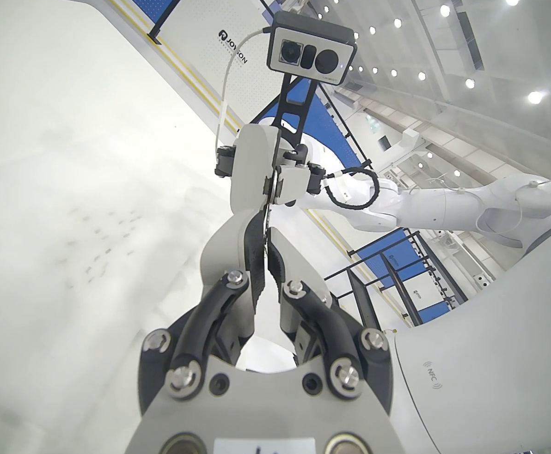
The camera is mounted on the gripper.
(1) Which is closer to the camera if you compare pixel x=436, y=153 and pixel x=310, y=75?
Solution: pixel x=310, y=75
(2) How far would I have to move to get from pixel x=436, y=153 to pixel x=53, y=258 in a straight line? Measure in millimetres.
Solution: 7483
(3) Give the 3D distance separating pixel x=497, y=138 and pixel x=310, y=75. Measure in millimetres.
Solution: 7064
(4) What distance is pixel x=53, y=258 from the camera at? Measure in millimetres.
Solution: 183
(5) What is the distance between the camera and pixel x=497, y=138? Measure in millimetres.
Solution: 4775
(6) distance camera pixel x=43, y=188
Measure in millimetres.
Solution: 202
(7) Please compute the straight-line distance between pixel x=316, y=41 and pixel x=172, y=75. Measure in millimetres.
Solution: 2751
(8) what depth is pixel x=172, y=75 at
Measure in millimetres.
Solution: 2242
